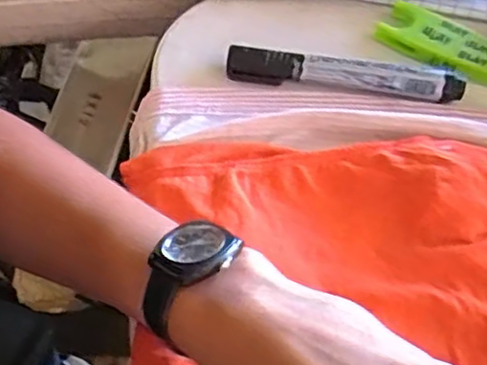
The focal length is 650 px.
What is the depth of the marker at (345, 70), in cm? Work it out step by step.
Opposite edges: (225, 61), (465, 88)
Real size parallel to the image plane ~ 14.1 cm
Size in the image = sqrt((465 - 225)**2 + (88 - 61)**2) = 242 px
Depth = focal length * real size / size in the image = 650 * 14.1 / 242 = 37.9 cm
